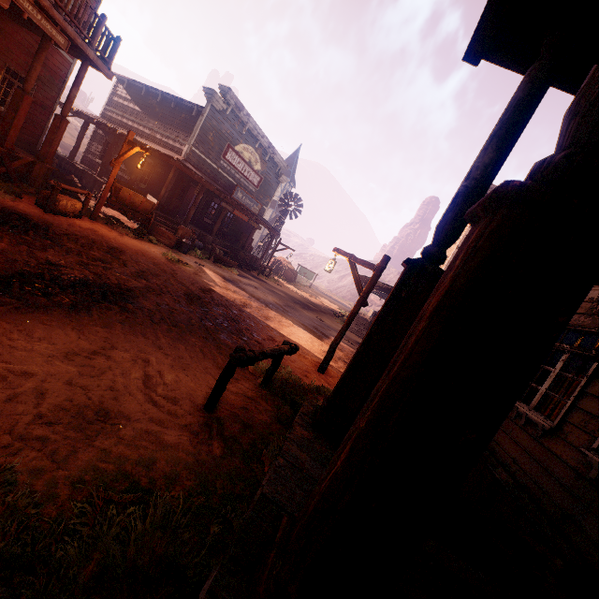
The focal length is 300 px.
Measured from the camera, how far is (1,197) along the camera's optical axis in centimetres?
746

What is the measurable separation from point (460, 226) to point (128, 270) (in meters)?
7.41

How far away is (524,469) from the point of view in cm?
396

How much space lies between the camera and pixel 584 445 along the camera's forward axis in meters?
3.38

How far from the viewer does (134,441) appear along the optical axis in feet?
9.04

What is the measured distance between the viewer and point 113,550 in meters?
1.66

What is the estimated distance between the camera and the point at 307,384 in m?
6.46

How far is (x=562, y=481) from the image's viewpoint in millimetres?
3383

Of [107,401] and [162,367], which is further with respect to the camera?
[162,367]

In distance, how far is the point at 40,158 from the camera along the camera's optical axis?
10.2 metres

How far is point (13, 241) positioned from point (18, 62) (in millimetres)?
10187

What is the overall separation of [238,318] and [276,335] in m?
1.27

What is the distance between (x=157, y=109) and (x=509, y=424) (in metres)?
22.1

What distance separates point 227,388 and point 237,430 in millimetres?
935

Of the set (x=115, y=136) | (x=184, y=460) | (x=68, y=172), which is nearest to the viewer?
(x=184, y=460)

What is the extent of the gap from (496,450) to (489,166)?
14.4ft

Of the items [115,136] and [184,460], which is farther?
[115,136]

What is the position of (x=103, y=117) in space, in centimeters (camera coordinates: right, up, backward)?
(-1272, 1180, -1942)

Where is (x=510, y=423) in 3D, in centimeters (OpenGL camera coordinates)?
(331, -194, -469)

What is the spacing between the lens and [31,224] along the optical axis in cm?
692

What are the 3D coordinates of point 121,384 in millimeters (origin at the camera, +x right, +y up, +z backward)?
(-2015, -957, -3385)

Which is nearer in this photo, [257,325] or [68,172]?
[257,325]

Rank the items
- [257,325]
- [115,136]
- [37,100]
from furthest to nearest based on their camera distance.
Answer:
[115,136] → [37,100] → [257,325]
